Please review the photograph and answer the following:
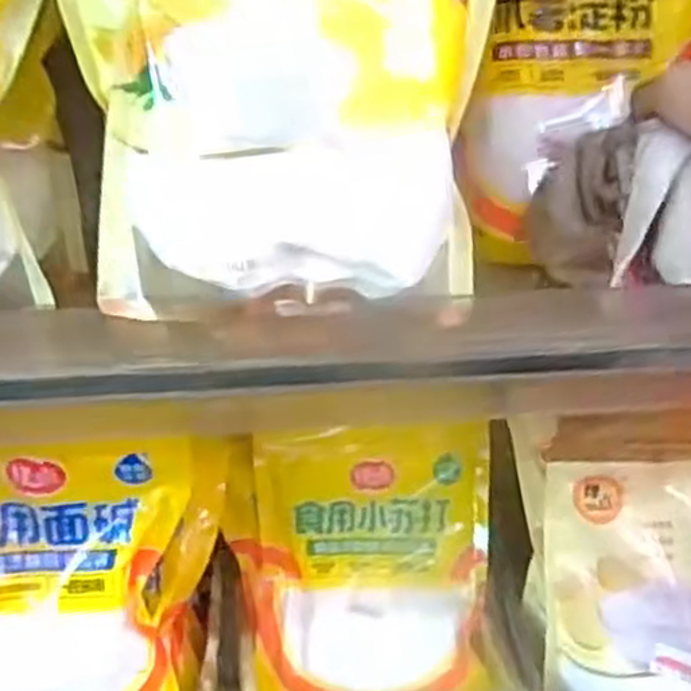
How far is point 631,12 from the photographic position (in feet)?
1.591

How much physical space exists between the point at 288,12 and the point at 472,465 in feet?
1.065

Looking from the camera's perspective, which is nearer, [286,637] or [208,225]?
[208,225]

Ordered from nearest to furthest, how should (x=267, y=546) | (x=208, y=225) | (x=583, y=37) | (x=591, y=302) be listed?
1. (x=208, y=225)
2. (x=591, y=302)
3. (x=583, y=37)
4. (x=267, y=546)

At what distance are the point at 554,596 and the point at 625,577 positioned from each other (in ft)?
0.123

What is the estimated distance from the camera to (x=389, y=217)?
330 mm

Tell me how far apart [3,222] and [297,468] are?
24.1 centimetres

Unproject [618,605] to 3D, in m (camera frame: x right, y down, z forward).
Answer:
(0.139, 0.132, 0.448)

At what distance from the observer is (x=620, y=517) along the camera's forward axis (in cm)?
44.9

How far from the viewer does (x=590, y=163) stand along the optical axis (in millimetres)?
457

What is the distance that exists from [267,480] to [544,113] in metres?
0.272

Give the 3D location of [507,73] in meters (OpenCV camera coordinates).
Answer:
(0.089, -0.148, 0.501)

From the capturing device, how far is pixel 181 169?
32.3 cm

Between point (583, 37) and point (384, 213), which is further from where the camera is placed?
point (583, 37)

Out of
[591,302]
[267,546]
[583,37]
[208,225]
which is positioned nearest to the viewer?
[208,225]

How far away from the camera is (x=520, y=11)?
497mm

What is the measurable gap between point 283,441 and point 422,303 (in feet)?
0.781

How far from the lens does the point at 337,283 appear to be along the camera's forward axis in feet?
1.102

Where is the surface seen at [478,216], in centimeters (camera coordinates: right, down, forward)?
(7.8, -7.4, 52.5)

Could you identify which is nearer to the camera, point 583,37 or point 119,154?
point 119,154

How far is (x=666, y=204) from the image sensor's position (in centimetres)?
39.7

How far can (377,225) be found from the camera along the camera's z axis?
330 millimetres

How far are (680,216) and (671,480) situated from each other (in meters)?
0.133
